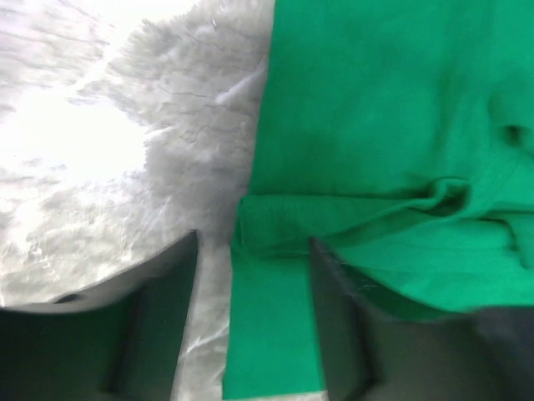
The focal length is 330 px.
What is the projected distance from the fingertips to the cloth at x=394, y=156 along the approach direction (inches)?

The cloth at x=394, y=156 is 1.7 inches ahead.

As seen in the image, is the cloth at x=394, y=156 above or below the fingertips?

The cloth at x=394, y=156 appears above the fingertips in the image.

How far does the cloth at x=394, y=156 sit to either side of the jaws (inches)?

For the cloth at x=394, y=156: 2.8 inches to the right.

